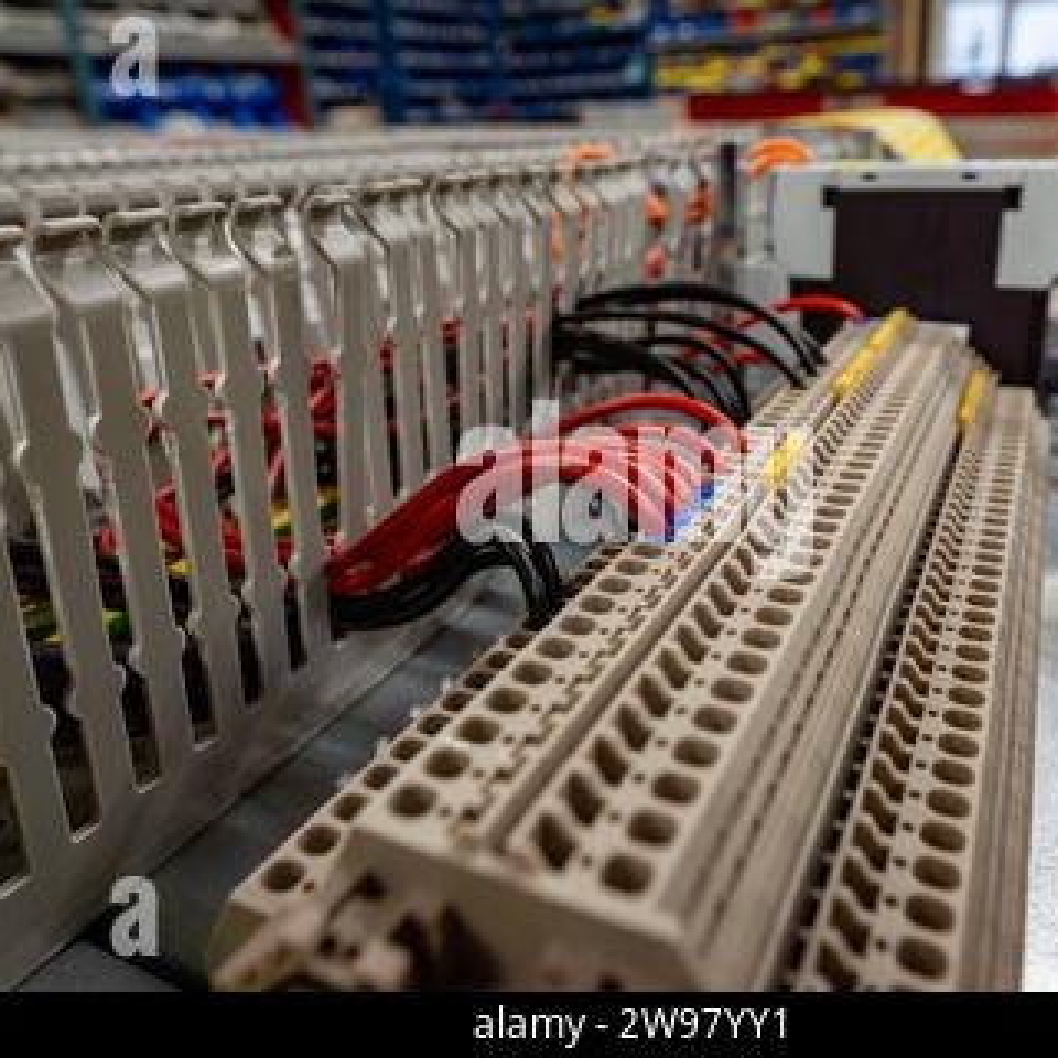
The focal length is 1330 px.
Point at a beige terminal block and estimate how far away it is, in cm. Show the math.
Pixel: (722, 732)
Opposite edges: (219, 983), (1039, 527)
Size in the image = sqrt((1039 - 219)^2 + (983 - 527)^2) = 938 px
True size ≈ 8.5 cm
Depth = focal length * true size / size in the image = 1330 * 8.5 / 938 = 12.1 cm
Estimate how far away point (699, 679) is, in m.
0.12
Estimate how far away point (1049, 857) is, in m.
0.16
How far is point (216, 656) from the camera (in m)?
0.16
